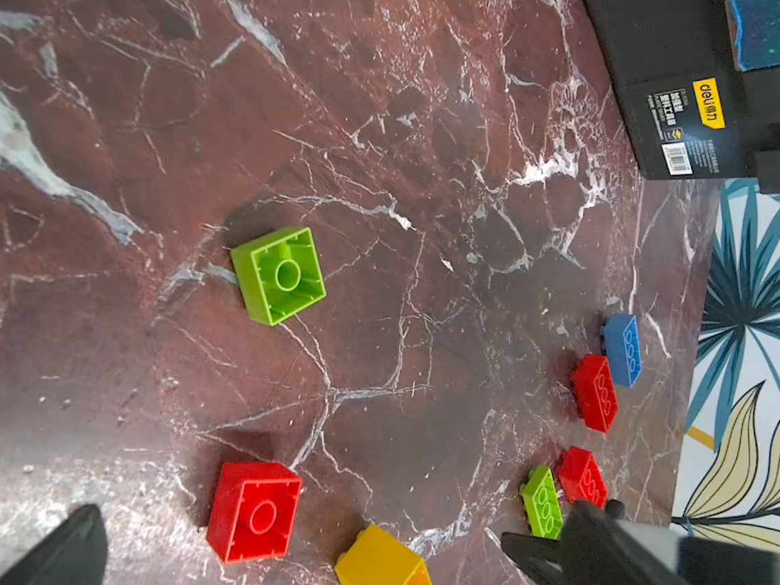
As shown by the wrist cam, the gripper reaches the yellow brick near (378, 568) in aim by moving down.
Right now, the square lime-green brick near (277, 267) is one hundred eighteen millimetres from the gripper tips.
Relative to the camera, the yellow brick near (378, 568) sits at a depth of two hundred forty-four millimetres.
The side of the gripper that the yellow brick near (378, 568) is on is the right.
